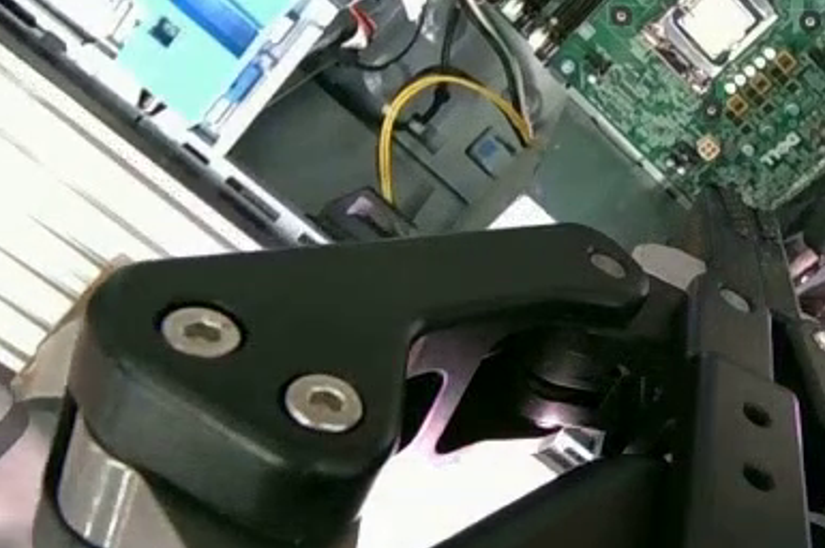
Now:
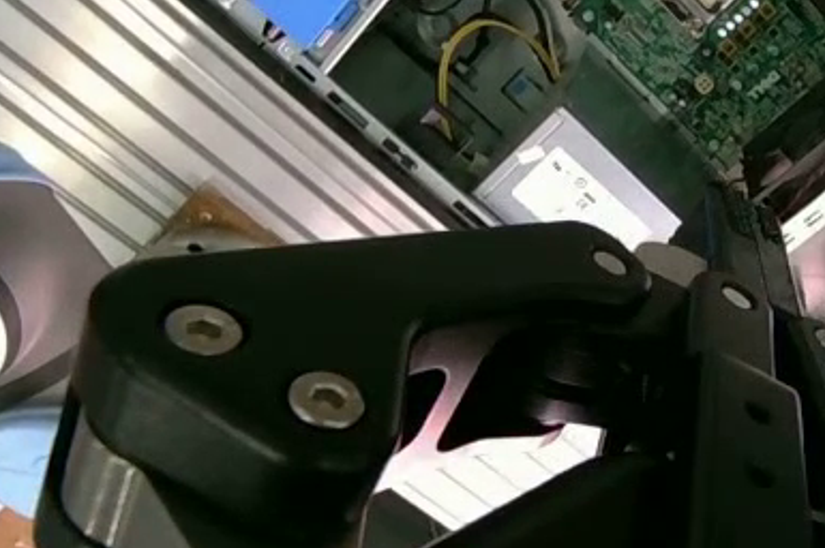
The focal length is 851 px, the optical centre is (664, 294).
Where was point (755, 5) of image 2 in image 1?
[770, 55]
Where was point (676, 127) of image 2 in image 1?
[674, 196]
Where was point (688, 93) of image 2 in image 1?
[689, 158]
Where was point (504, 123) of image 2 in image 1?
[469, 190]
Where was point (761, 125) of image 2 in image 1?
[777, 196]
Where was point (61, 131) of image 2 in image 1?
out of view
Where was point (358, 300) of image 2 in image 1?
on the gripper
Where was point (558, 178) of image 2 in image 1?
hidden
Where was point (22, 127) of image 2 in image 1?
out of view
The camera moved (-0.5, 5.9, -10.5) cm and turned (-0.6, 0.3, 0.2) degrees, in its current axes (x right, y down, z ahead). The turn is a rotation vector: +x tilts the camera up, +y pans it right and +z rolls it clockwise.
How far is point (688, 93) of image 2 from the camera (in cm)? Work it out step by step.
Same point in image 1: (689, 158)
Lens distortion: small
Without the rotation = (689, 158) rotated by (0.6, -0.3, -0.2) degrees = (684, 149)
Parallax in y = 149 - 93 = 56 px
Pixels from centre = 149 - 294 = -145 px
Depth = (focal length · move down - pixels from centre · move ahead) / parallax = (851 · 5.9 - (-145) · (-10.5)) / 56 = (5020.9 - 1522.5) / 56 = 3498.4 / 56 = 62.5 cm
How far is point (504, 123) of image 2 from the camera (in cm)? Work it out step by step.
Same point in image 1: (469, 190)
Lens distortion: small
Without the rotation = (469, 190) rotated by (0.6, -0.3, -0.2) degrees = (464, 182)
Parallax in y = 182 - 123 = 59 px
Pixels from centre = 182 - 294 = -112 px
Depth = (focal length · move down - pixels from centre · move ahead) / parallax = (851 · 5.9 - (-112) · (-10.5)) / 59 = (5020.9 - 1176) / 59 = 3844.9 / 59 = 65.2 cm
